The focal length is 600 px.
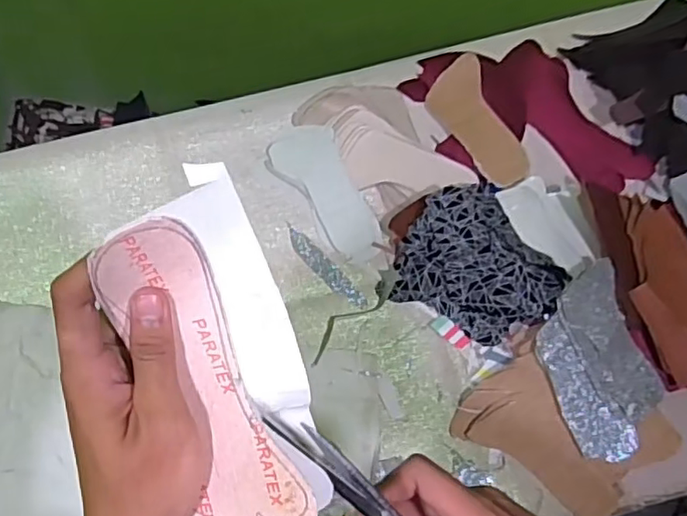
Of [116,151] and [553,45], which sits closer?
[116,151]

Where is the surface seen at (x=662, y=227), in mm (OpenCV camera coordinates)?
(355, -25, 796)

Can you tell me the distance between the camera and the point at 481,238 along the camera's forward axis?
0.723m

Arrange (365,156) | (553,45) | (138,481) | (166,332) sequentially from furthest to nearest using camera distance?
(553,45) > (365,156) > (166,332) > (138,481)

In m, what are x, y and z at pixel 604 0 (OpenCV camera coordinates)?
(0.440, -0.440, 1.273)

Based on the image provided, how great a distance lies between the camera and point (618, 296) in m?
0.743

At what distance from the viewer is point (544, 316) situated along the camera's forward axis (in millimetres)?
708

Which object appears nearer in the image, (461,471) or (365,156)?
(461,471)

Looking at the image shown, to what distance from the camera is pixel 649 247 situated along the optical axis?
785mm

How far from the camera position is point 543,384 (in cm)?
71.7

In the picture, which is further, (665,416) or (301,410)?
(665,416)

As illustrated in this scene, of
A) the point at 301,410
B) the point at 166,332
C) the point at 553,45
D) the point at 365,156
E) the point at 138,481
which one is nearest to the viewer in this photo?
the point at 138,481

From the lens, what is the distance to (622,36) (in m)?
0.870

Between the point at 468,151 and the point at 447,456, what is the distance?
1.212 feet

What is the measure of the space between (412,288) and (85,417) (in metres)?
0.541

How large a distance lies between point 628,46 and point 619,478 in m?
0.511

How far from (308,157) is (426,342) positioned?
10.54 inches

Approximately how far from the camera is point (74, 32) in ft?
4.386

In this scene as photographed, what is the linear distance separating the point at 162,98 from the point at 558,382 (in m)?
1.196

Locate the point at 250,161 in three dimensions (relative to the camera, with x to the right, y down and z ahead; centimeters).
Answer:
(-12.2, -11.7, 76.9)

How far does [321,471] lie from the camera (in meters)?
0.280

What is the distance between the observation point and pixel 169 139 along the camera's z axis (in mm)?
758

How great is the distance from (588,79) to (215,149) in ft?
1.585
